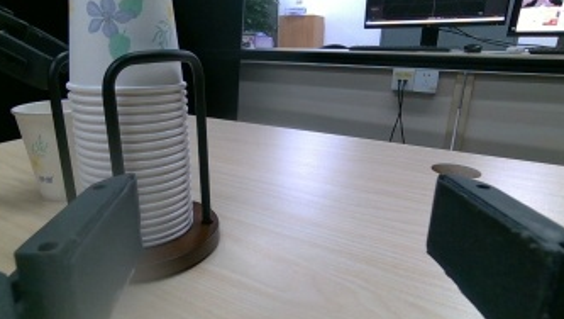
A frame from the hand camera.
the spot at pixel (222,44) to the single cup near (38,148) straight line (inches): 49.9
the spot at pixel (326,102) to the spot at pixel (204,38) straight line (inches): 23.5
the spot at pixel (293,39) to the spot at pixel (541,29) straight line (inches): 117.3
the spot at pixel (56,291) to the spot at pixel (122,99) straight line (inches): 6.1
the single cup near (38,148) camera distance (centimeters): 28.6
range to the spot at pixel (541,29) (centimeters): 153.8
